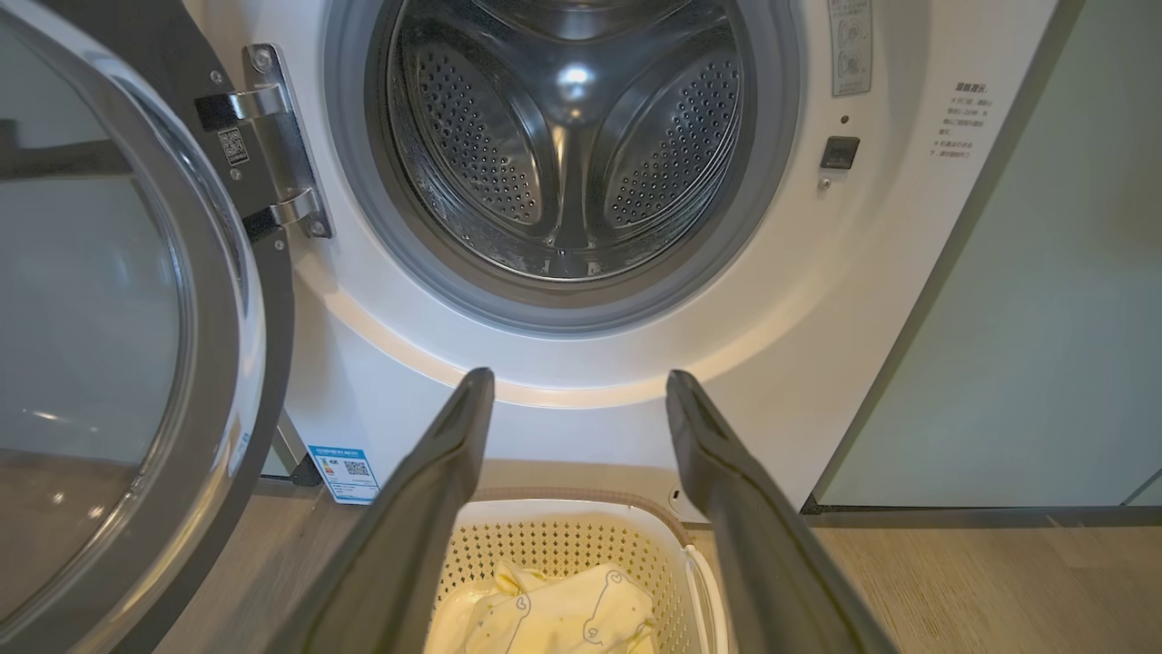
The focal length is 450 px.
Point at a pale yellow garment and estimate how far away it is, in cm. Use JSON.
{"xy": [586, 611], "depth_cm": 37.9}
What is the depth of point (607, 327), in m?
0.407
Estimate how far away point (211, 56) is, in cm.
24.8
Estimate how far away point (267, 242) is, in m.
0.304
